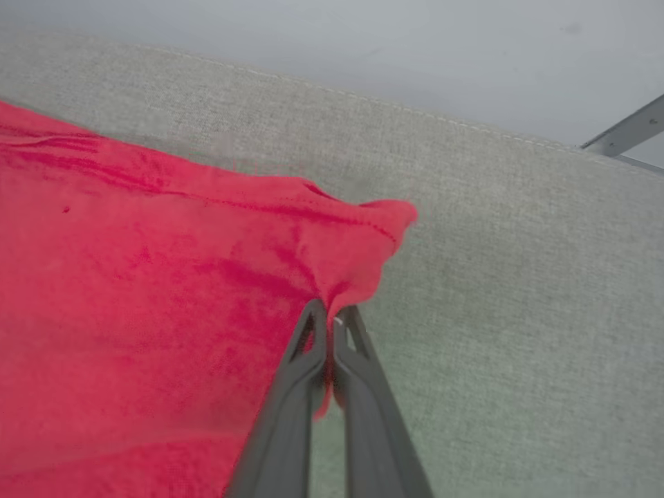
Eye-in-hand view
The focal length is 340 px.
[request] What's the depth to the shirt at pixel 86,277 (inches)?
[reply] 6.3 inches
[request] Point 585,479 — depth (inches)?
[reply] 6.3 inches
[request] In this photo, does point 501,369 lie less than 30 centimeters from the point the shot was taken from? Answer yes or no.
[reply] yes
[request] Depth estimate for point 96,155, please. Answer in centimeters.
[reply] 16.6 centimeters
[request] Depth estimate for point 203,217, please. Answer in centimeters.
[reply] 16.7 centimeters
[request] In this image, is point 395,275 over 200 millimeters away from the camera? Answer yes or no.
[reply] no
